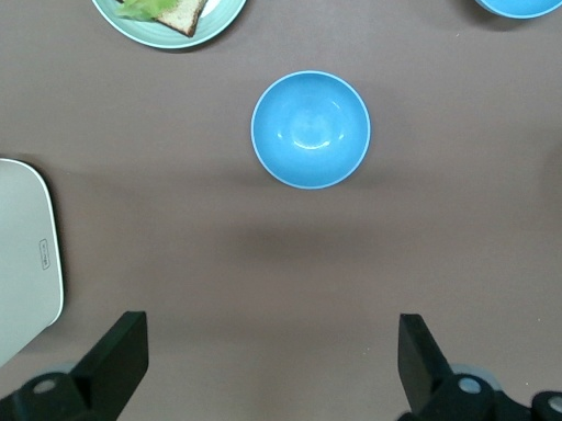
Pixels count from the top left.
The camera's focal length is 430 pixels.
For the fingers to point straight at the blue bowl at <310, 131>, how much horizontal and vertical travel is needed (metres)?
0.020 m right / 0.069 m up.

How far does the blue bowl at <310, 131> lie from the point of view of this shot (metres)?
About 0.532 m.

